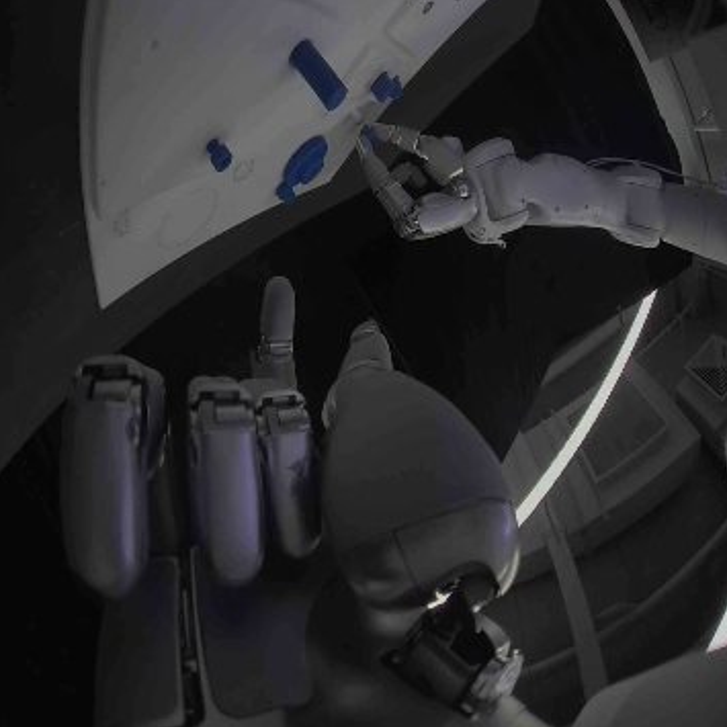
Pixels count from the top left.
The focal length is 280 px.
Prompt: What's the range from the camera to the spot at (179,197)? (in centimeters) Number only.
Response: 16

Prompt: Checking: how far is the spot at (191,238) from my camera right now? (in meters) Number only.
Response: 0.22

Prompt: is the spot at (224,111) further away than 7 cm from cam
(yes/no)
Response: Yes

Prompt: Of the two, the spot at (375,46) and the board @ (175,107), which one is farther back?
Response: spot at (375,46)

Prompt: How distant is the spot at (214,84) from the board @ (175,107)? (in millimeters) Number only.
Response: 22

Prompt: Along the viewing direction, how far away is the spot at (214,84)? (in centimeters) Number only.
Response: 10

